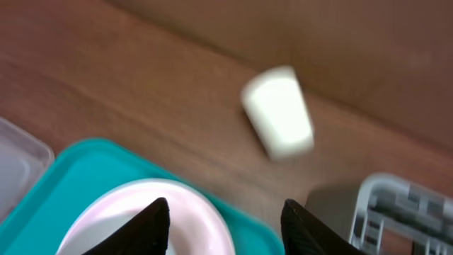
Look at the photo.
**What distance along the pointing axis separates the jaws from the white cup? Give it in m.**
0.183 metres.

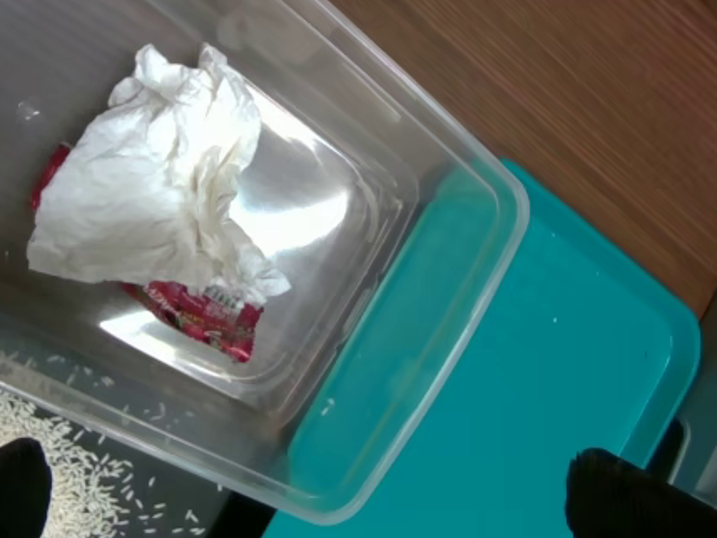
**What distance along the pointing axis separates the jaws from the crumpled napkin near <167, 166>? Give it in m.**
0.185 metres.

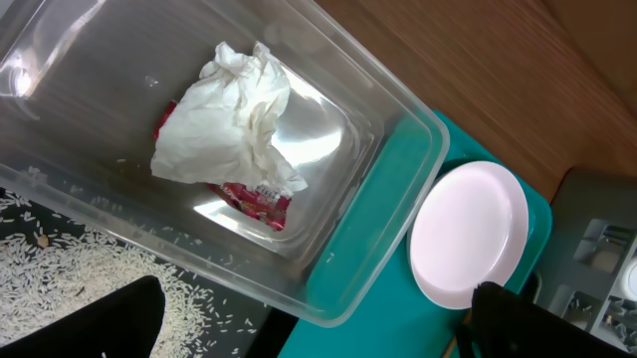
**What distance along the pointing axis separates the jaws from the red sauce packet? Give it in m.**
0.166 metres.

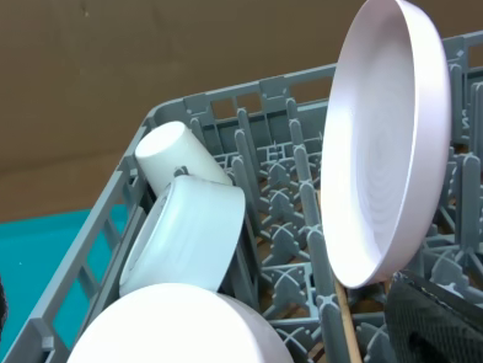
**What distance along the pointing axis separates the jaws from the large plate near <388, 156>? Give it in m.**
0.162 metres.

